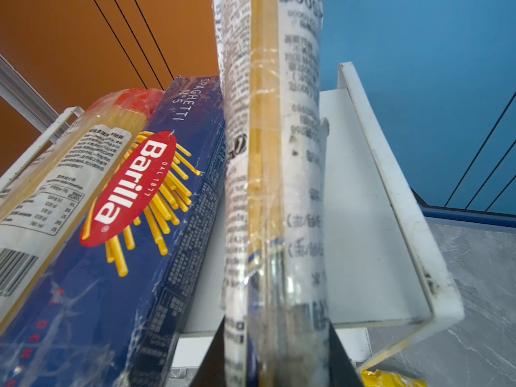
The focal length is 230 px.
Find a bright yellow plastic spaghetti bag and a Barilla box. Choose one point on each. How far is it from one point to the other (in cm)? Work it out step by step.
Bright yellow plastic spaghetti bag: at (386, 385), depth ≈ 32.7 cm
Barilla box: at (88, 340), depth ≈ 8.4 cm
Difference across the image ≈ 30.4 cm
Depth difference = 32.7 - 8.4 = 24.3 cm
Total distance = sqrt(difference across the image^2 + depth difference^2) = sqrt(30.4^2 + 24.3^2) = 38.9 cm
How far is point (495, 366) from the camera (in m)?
0.343
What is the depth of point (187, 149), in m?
0.153
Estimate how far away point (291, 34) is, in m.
0.081
